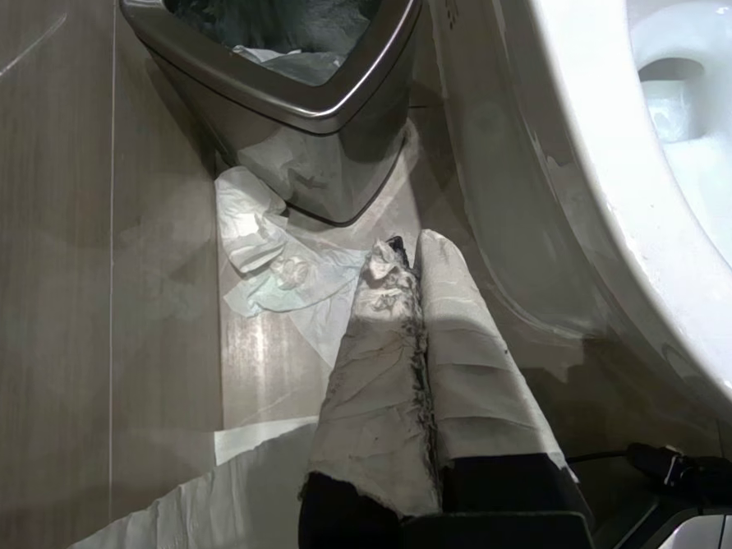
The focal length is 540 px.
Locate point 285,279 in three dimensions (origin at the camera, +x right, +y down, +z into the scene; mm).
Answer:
(-105, 5, 699)

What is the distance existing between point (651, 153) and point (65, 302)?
0.379 m

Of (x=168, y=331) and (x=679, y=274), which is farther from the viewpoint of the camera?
(x=168, y=331)

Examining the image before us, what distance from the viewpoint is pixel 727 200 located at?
1.526 ft

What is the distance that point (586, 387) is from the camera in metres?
0.672

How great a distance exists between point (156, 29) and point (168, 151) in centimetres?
15.5

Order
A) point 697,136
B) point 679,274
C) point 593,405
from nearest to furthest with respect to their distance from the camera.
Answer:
point 679,274 → point 697,136 → point 593,405

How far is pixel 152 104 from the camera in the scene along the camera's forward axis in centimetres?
54.7

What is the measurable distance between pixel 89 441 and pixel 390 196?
49.4 centimetres

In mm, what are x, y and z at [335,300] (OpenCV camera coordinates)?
(-40, 33, 694)

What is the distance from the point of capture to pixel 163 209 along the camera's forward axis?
55.0 centimetres

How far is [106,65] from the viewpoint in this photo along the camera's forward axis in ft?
1.496

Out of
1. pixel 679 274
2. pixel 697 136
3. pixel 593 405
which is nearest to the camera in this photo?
pixel 679 274

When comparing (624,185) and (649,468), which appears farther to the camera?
(649,468)

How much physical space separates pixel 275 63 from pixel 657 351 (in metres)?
0.422

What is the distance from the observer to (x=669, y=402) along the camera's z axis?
2.139 ft

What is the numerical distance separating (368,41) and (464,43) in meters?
0.241

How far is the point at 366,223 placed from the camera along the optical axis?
0.740 metres

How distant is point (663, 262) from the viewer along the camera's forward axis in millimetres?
282

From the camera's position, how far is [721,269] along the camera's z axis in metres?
0.284

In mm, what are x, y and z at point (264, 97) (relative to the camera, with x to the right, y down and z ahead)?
(-83, -145, 441)

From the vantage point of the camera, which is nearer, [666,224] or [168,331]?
[666,224]

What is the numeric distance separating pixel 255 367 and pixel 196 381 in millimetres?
98
